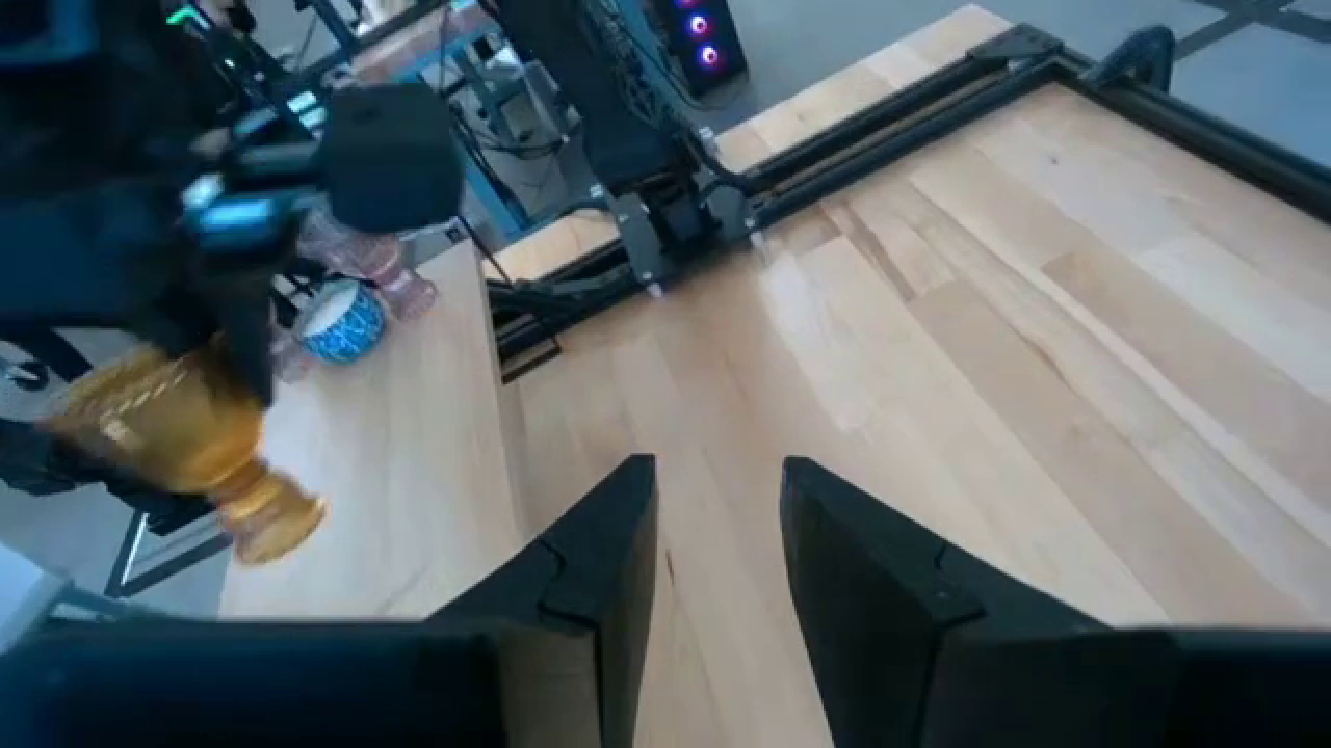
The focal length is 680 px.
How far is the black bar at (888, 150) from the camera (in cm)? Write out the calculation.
Real size ≈ 30.0 cm
Edges: (756, 218), (1051, 67)
Size in the image = √((1051 − 756)² + (218 − 67)²) = 331 px
Distance from the camera = focal length × real size ÷ size in the image = 680 × 30.0 ÷ 331 = 61.6 cm
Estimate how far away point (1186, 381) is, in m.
0.403
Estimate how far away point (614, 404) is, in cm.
57.9
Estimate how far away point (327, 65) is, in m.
1.706
